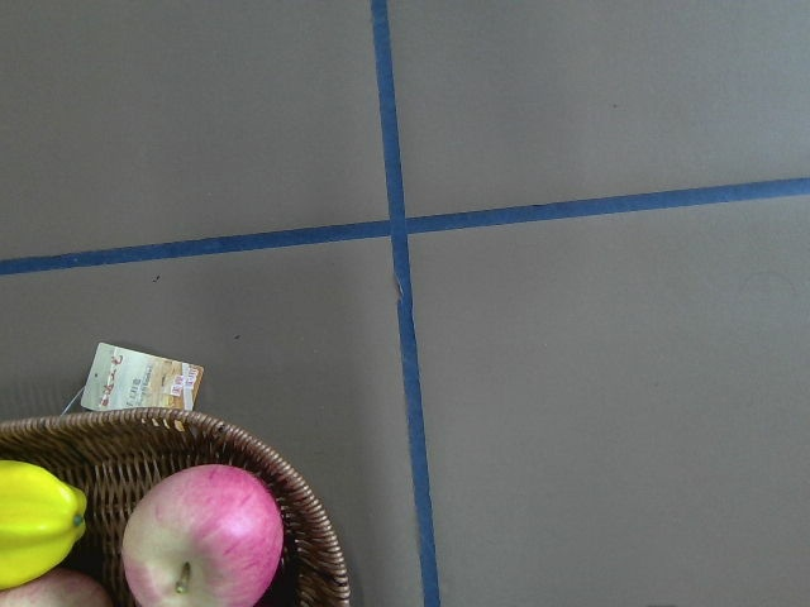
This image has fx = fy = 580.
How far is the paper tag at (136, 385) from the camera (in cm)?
38.0
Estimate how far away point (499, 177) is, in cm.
36.5
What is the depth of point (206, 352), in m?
0.38
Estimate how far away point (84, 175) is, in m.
0.38
